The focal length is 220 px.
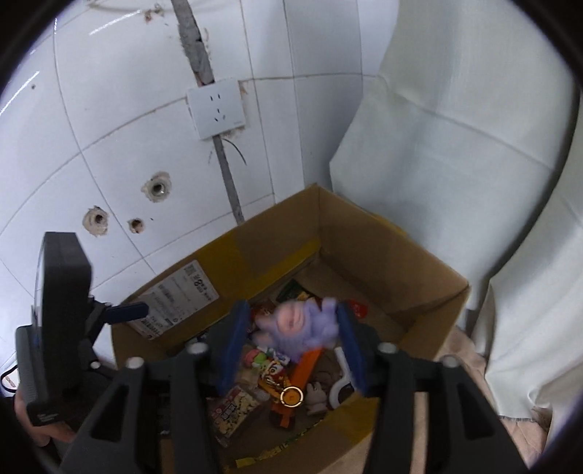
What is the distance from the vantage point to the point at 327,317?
11.7 cm

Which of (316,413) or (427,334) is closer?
(427,334)

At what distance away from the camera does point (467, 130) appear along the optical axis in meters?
0.113

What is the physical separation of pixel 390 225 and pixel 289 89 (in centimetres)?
21.8

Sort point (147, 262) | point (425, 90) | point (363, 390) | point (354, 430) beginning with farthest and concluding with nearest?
point (147, 262), point (354, 430), point (425, 90), point (363, 390)

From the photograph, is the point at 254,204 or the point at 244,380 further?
the point at 254,204

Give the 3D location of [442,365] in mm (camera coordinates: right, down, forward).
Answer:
(58, 45, 63)

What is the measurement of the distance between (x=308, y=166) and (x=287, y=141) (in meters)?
0.052

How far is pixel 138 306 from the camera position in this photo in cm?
18.7

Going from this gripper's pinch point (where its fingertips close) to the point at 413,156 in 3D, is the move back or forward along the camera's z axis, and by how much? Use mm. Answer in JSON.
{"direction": "forward", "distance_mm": 41}

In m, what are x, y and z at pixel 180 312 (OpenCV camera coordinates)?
(-0.150, 0.086, 0.267)

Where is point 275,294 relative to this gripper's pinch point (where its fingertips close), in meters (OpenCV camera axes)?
(-0.029, 0.043, 0.248)

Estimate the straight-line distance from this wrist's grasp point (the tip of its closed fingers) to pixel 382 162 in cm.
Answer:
17.6

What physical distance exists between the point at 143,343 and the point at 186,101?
1.181 feet

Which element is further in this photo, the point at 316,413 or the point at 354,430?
the point at 316,413

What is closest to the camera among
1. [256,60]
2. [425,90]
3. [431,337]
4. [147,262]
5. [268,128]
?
[425,90]

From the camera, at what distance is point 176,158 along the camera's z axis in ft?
1.048

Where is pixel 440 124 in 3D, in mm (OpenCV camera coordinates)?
(117, -97, 126)

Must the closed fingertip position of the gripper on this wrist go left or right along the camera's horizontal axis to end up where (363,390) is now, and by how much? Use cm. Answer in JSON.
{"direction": "right", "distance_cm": 2.5}

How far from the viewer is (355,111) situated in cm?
30.0

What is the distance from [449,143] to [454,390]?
0.564 ft

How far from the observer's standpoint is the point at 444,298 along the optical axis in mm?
222

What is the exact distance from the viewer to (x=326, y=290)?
381 millimetres

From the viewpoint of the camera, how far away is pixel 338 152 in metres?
0.270

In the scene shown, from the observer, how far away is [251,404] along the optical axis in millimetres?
232

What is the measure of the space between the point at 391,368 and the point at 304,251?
12.25 inches

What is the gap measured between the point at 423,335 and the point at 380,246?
127mm
